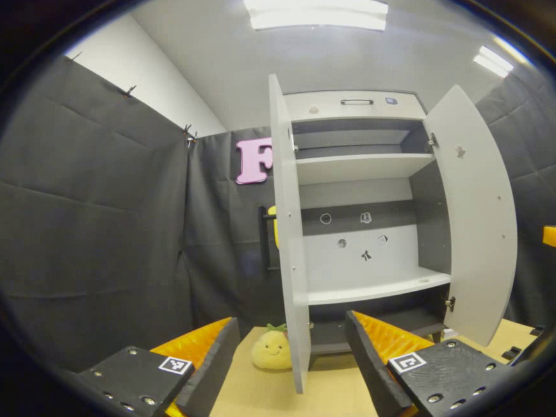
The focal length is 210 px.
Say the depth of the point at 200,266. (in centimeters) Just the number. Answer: 94.6
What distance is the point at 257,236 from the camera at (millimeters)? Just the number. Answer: 964
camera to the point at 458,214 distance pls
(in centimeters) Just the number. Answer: 35.6
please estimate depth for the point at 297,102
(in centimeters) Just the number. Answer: 46.8
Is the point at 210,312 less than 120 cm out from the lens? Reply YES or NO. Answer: YES
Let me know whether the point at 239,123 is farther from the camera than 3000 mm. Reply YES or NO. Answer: NO
